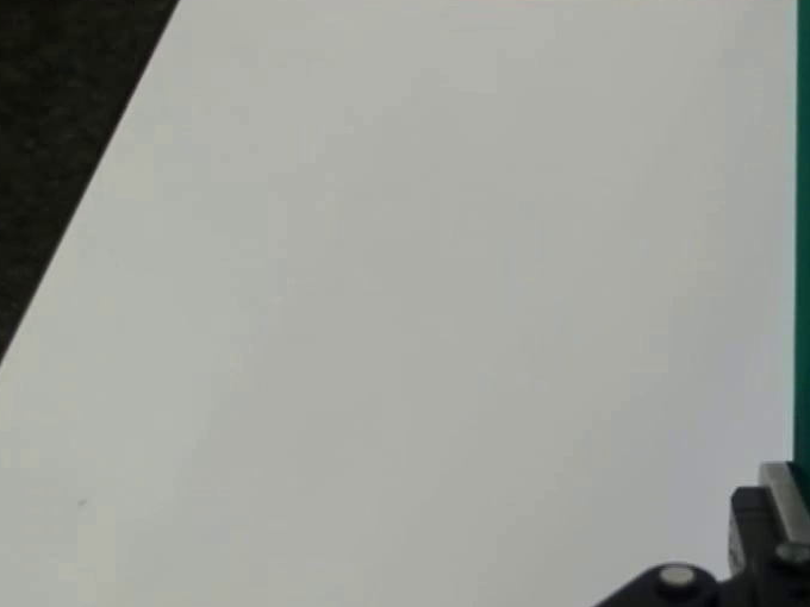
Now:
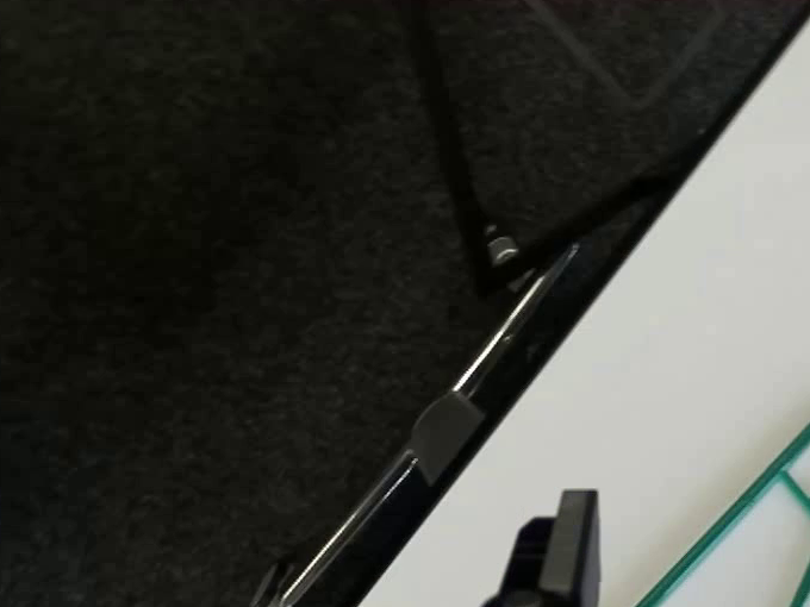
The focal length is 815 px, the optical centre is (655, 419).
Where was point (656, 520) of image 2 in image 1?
[420, 217]
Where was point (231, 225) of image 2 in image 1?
out of view
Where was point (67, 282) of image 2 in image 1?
out of view
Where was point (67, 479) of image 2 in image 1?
out of view
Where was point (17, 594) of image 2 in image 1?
out of view
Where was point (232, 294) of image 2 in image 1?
out of view
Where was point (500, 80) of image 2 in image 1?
out of view
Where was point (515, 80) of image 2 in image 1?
out of view
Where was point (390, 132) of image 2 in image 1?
out of view
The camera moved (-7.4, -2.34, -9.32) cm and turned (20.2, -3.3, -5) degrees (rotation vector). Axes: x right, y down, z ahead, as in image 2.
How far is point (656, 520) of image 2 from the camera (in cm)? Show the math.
Same point in image 1: (420, 217)
Lens distortion: small
With the camera's turn undone = (420, 217) rotated by (-20.2, 3.3, 5) degrees = (481, 492)
Disparity in x = 481 - 656 = -175 px
Pixels from centre = 481 - 655 = -174 px
Depth = (focal length · move right - pixels from centre · move ahead) / disparity = (815 · (-7.4) - (-174) · (-9.32)) / (-175) = (-6031 - 1621.68) / (-175) = -7652.68 / (-175) = 43.7 cm
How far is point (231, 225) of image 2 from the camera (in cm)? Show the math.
Same point in image 1: out of view, so can't triangulate
Estimated depth ≈ 98.9 cm
